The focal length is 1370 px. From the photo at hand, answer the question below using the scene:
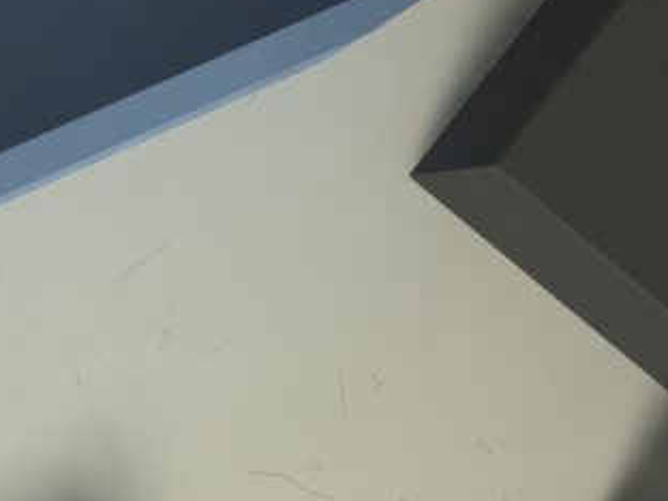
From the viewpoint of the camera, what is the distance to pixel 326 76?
0.284 meters

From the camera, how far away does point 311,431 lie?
0.935ft

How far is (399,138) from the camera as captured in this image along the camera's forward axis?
28.7 centimetres

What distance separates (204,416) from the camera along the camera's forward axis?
280 mm
